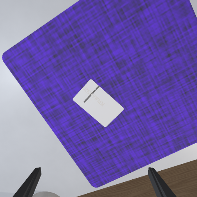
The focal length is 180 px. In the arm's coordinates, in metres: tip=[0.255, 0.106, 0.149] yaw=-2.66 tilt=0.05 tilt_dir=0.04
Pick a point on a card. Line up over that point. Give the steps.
Card: pixel (98, 103)
Going straight down, the gripper lands at: (99, 101)
Offset right in the picture ≈ -0.003 m
Offset up in the picture ≈ -0.005 m
Picture right, in the arm's axes = (cos(yaw), sin(yaw)) = (cos(-2.66), sin(-2.66)) = (-0.886, -0.463)
Picture up, in the arm's axes = (-sin(yaw), cos(yaw)) = (0.463, -0.886)
Move = offset right * picture right + offset up * picture up = -0.003 * (-0.886, -0.463) + (-0.005) * (0.463, -0.886) = (0.000, 0.006) m
Target = tip + move = (0.255, 0.106) + (0.000, 0.006) = (0.255, 0.112) m
Length of the move = sqrt(0.000^2 + 0.006^2) = 0.006 m
Lined up already (within 0.02 m)? 0.006 < 0.02, so yes
